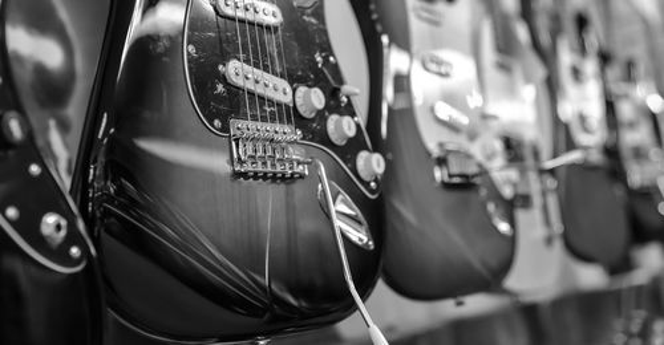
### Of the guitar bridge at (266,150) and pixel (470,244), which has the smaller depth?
The guitar bridge at (266,150).

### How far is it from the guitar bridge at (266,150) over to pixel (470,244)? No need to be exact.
15 in.

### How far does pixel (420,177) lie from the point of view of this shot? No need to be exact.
51 in.

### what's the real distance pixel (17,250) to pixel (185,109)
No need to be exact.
8 in.

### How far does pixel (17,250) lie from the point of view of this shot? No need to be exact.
33 in.

